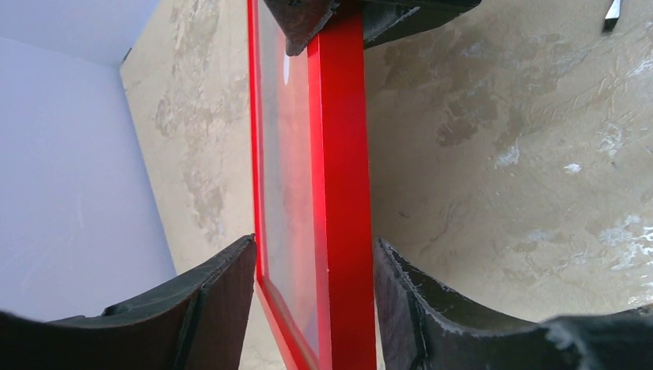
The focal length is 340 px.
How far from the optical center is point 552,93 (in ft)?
0.883

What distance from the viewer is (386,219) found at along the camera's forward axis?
1.172 feet

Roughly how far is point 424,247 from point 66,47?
763mm

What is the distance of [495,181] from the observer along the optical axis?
294mm

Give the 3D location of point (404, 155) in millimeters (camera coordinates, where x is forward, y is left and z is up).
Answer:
(346, -79, 30)

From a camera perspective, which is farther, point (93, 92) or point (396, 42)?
point (93, 92)

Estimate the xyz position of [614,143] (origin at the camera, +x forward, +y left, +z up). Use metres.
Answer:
(0.246, -0.214, 0.031)

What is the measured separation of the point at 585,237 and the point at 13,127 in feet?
2.544

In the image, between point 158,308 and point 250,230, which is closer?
point 158,308

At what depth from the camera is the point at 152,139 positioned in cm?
64.7

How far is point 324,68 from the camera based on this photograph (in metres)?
0.139

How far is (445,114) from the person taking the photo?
1.052 feet

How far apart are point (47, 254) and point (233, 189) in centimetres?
29.0

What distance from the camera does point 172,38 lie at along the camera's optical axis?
0.608 meters

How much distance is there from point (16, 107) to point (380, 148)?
2.022ft

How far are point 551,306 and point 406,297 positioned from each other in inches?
10.09

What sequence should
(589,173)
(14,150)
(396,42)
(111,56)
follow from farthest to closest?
(111,56) > (14,150) > (396,42) > (589,173)

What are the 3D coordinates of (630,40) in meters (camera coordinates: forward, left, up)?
(0.241, -0.221, 0.105)

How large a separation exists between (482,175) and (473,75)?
91 millimetres

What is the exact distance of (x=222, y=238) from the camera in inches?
20.48

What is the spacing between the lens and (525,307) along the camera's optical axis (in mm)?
281

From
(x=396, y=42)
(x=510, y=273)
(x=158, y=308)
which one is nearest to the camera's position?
(x=158, y=308)
